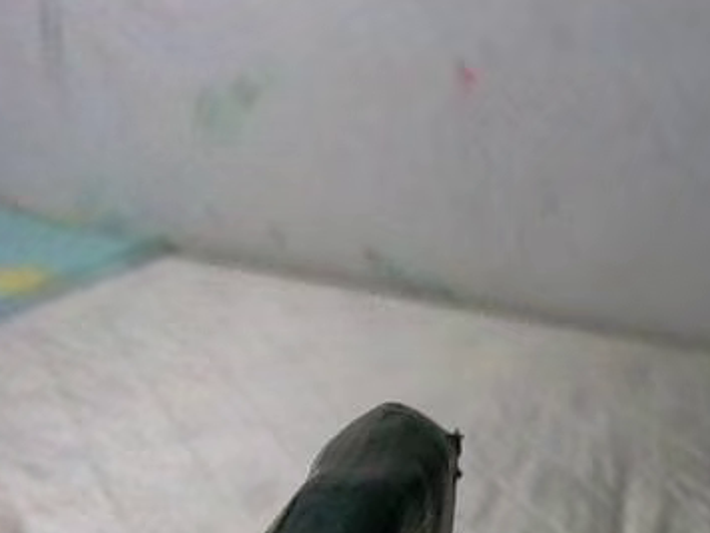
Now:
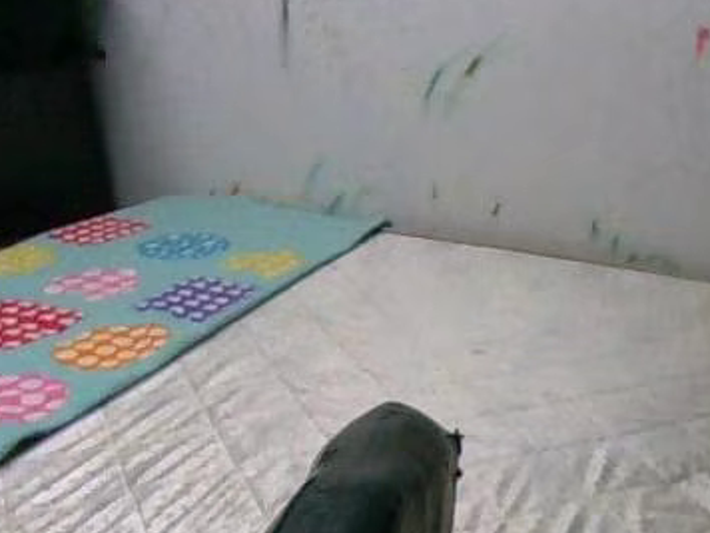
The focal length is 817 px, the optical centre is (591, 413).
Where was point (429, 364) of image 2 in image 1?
[137, 386]
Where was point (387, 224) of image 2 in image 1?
[166, 246]
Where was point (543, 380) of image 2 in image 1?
[252, 404]
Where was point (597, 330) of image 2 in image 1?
[337, 356]
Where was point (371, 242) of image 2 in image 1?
[150, 263]
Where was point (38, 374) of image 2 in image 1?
out of view
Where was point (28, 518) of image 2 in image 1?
out of view
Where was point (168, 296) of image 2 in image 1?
out of view
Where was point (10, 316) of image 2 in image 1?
out of view
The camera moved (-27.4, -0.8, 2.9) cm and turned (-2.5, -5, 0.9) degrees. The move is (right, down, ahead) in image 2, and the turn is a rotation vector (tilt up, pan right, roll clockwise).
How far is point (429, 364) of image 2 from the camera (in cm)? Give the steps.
Match in image 1: (137, 386)
Lens distortion: small
Without the rotation = (137, 386) rotated by (2.5, 5, -0.9) degrees = (225, 358)
Parallax in x = 225 - 429 = -204 px
Pixels from centre = 225 - 591 = -366 px
Depth = (focal length * move right - pixels from centre * move ahead) / parallax = (817 * (-27.4) - (-366) * 2.9) / (-204) = (-22385.8 - (-1061.4)) / (-204) = -21324.4 / (-204) = 104.5 cm
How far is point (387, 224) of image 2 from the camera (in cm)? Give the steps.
Match in image 1: (166, 246)
Lens distortion: small
Without the rotation = (166, 246) rotated by (2.5, 5, -0.9) degrees = (247, 222)
Parallax in x = 247 - 387 = -140 px
Pixels from centre = 247 - 591 = -344 px
Depth = (focal length * move right - pixels from centre * move ahead) / parallax = (817 * (-27.4) - (-344) * 2.9) / (-140) = (-22385.8 - (-997.6)) / (-140) = -21388.2 / (-140) = 152.8 cm
